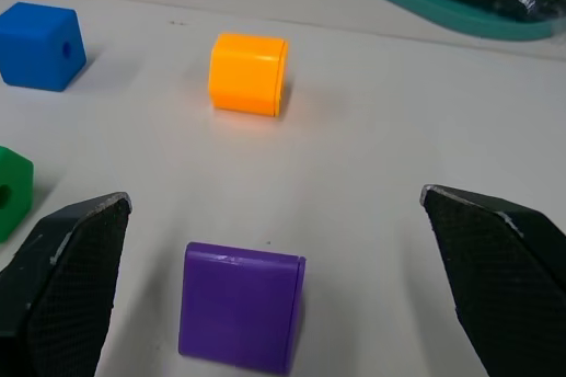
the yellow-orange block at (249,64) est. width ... 3.0 centimeters
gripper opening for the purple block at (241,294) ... 2.9 centimeters
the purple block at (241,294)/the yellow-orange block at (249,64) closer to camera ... the purple block
